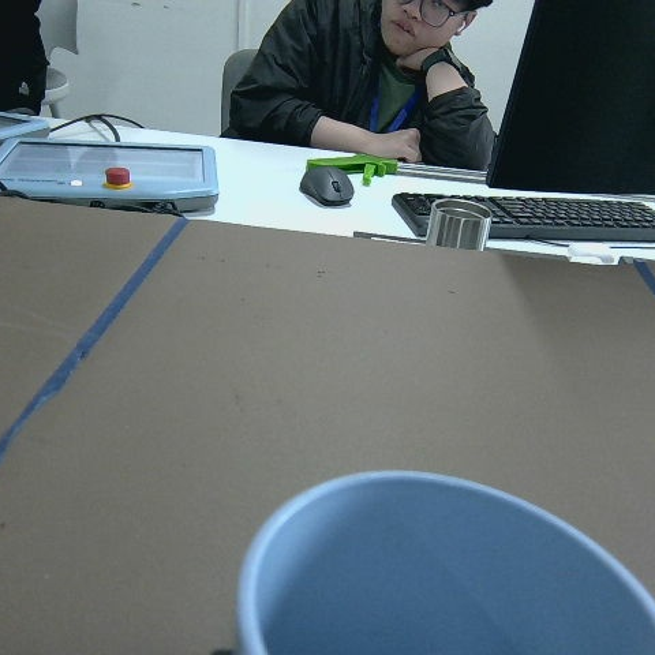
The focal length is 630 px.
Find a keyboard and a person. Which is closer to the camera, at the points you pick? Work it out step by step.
Keyboard: pixel (536, 214), depth: about 93.5 cm
Person: pixel (360, 82), depth: about 125.6 cm
Depths: 93.5 < 125.6
Answer: keyboard
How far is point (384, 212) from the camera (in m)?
0.923
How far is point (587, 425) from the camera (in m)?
0.355
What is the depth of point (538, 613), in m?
0.165
